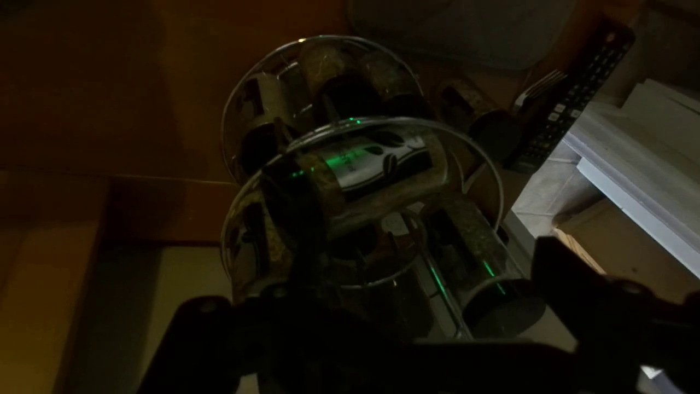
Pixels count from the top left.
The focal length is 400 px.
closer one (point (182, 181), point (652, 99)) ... Point (182, 181)
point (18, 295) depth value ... 0.265 m
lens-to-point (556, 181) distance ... 1.740 m
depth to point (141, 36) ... 0.297 m
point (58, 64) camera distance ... 0.295 m
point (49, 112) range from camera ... 0.315 m
